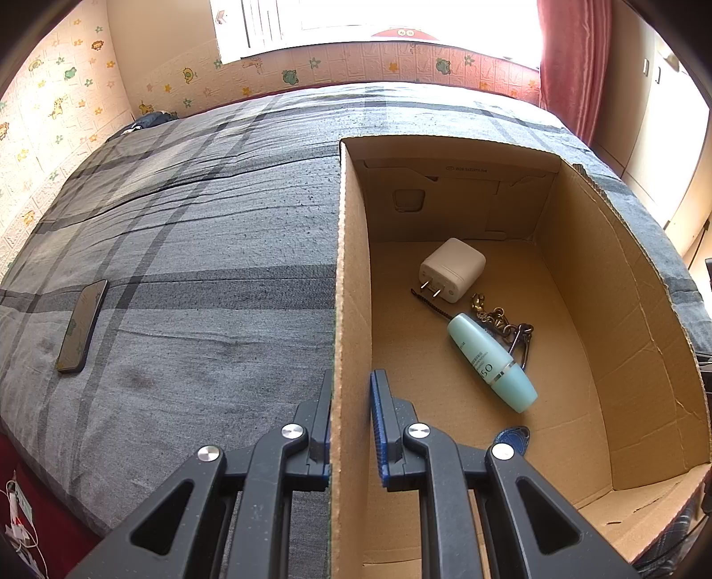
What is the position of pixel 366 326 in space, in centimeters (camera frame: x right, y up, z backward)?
(0.7, -0.9, -13.0)

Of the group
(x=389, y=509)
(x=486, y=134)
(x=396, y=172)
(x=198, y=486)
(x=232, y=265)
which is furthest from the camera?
(x=486, y=134)

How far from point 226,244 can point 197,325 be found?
4.50 inches

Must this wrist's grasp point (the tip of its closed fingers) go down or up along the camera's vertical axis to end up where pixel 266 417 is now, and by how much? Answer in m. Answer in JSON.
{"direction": "down", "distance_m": 0.043}

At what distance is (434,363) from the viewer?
196mm

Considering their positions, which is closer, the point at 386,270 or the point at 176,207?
the point at 386,270

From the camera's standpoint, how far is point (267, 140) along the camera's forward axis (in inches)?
19.07

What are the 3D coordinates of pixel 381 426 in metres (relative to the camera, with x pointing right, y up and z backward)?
(0.010, -0.039, -0.084)

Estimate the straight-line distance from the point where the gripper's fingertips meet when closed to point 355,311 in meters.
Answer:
0.04

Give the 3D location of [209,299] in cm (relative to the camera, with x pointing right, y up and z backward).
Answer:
(-14.2, 0.9, -24.9)

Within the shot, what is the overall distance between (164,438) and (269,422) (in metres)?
0.10

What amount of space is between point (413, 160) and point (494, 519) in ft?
0.78

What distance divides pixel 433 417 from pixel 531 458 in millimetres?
85

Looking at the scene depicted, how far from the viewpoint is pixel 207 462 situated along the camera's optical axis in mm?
60

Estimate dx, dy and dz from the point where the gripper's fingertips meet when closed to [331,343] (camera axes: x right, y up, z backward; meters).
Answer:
(-0.015, 0.008, -0.082)

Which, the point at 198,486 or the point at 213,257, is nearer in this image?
the point at 198,486

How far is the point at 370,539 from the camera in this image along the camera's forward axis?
0.13 m

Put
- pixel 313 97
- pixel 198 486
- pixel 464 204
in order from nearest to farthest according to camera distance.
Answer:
1. pixel 198 486
2. pixel 464 204
3. pixel 313 97

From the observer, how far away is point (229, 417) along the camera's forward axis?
0.583 ft

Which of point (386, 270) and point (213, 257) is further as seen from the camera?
point (213, 257)

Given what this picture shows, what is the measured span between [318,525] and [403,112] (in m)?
0.73

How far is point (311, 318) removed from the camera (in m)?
0.23

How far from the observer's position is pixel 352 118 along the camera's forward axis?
509 millimetres

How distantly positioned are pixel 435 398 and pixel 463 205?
0.588ft

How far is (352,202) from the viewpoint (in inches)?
6.04

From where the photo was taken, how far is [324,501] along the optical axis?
143mm

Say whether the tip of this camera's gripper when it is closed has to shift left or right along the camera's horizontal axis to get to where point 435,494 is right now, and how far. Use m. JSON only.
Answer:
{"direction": "right", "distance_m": 0.021}
